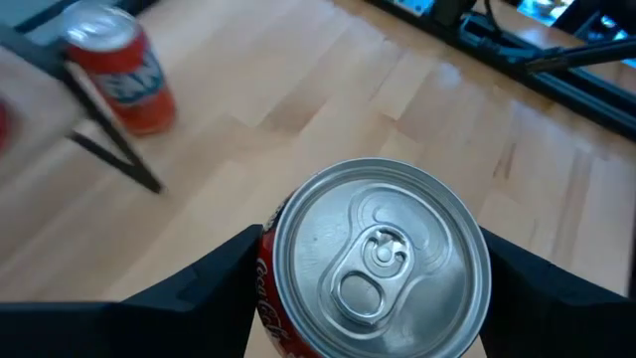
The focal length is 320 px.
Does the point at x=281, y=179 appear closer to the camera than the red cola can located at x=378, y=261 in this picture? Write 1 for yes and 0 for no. 0
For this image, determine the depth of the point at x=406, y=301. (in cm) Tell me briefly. Seen from the camera, the point at x=406, y=301 lies at a depth of 7.6 centimetres.
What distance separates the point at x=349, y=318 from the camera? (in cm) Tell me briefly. From where the picture was taken, the point at x=349, y=318 is about 7.3 centimetres away.
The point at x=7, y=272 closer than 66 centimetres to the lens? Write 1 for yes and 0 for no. 1
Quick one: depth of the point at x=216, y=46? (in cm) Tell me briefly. The point at x=216, y=46 appears at a camera distance of 44.0 centimetres.
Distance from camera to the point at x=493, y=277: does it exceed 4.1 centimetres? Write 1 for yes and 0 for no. 1
